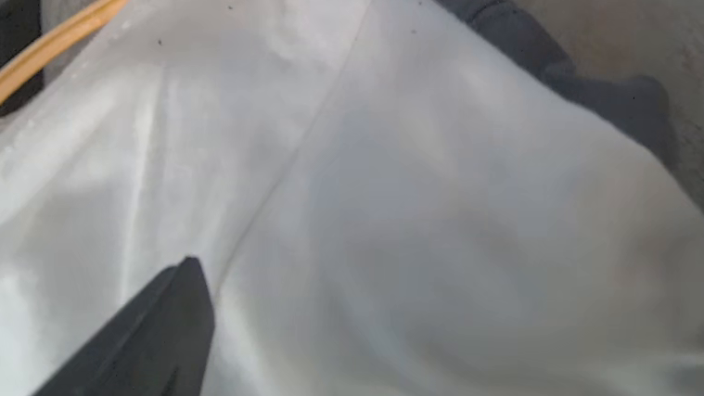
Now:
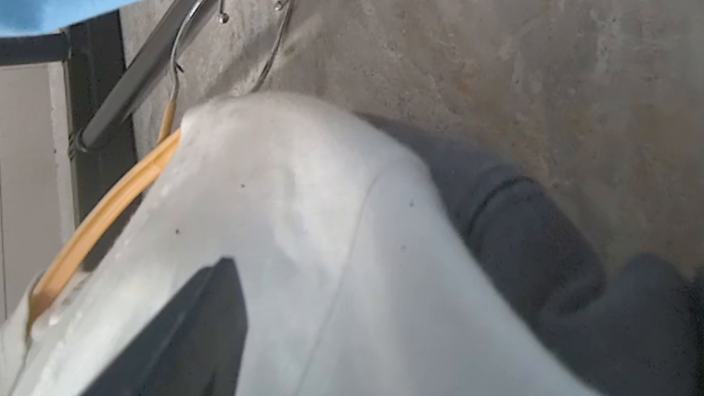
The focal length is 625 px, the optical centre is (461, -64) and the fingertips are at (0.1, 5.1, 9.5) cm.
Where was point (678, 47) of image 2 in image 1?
out of view
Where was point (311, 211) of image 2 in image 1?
[307, 23]
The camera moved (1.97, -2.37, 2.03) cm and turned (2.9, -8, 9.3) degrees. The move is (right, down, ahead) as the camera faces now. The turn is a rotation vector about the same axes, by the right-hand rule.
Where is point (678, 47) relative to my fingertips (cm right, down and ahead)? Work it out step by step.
In image 1: out of view, so can't triangulate
Depth ≈ 17.2 cm
Right of the camera ≈ 6.0 cm
Down from the camera ≈ 2.9 cm
Offset = (right, down, depth) - fingertips = (6.0, 2.9, 17.2) - (0.1, 5.1, 9.5) = (5.9, -2.2, 7.7) cm
Is that point where the fingertips would close? no
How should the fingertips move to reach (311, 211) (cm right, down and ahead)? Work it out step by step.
In image 1: (307, 23)
Lens distortion: small, but non-square pixels can throw off triangulation
Depth ≈ 12.3 cm
Right of the camera ≈ -2.9 cm
Down from the camera ≈ 5.0 cm
Offset = (right, down, depth) - fingertips = (-2.9, 5.0, 12.3) - (0.1, 5.1, 9.5) = (-3.0, -0.1, 2.8) cm
Is that point where the fingertips would close? no
